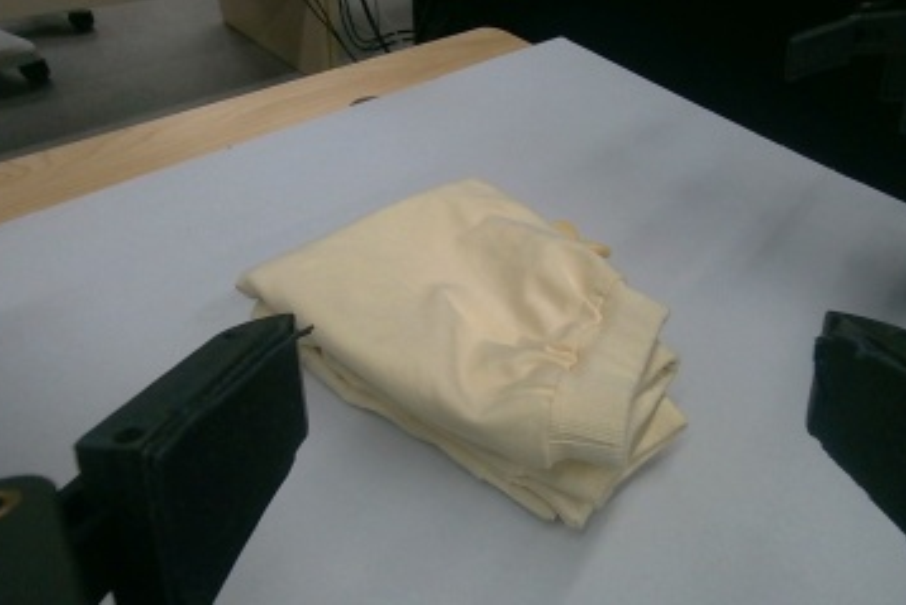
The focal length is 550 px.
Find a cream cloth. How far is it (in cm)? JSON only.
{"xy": [484, 335], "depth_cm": 26.6}
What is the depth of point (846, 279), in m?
0.392
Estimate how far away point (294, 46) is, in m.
1.714
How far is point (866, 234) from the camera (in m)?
0.438
